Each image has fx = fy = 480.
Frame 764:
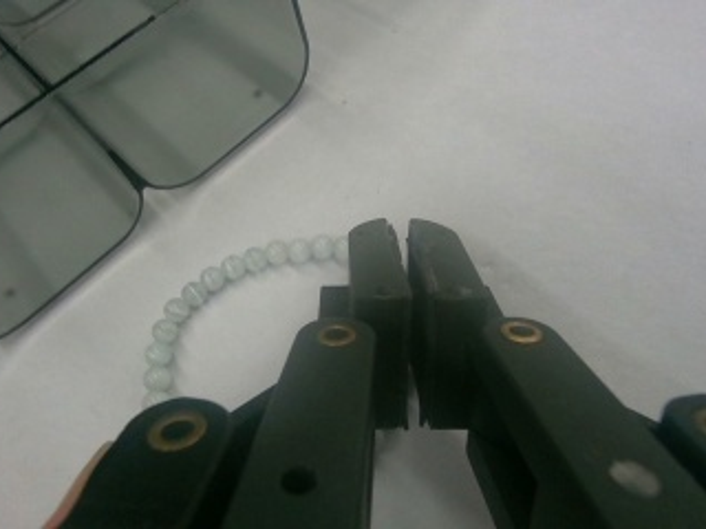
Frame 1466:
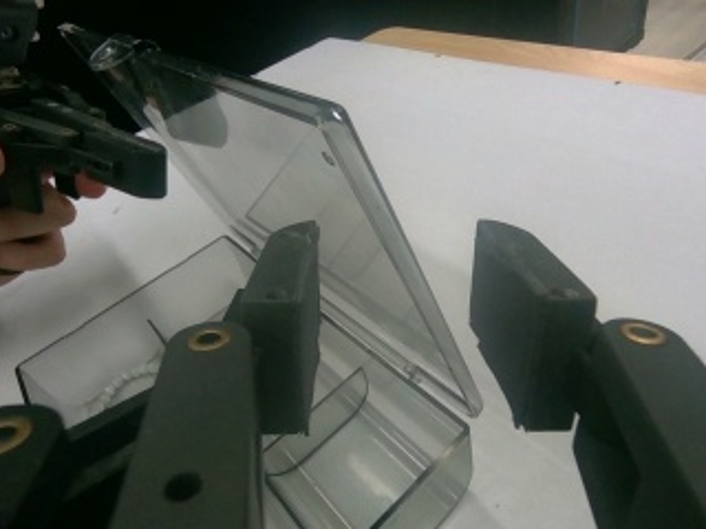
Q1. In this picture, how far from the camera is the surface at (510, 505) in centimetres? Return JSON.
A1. {"result_cm": 18.0}

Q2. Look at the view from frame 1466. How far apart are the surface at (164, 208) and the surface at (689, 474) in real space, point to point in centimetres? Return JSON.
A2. {"result_cm": 41.3}

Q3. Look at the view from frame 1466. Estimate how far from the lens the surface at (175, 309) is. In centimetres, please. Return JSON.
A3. {"result_cm": 27.4}

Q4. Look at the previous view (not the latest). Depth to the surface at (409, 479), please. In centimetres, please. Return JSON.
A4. {"result_cm": 9.3}

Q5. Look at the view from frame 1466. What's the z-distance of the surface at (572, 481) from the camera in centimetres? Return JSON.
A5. {"result_cm": 18.1}

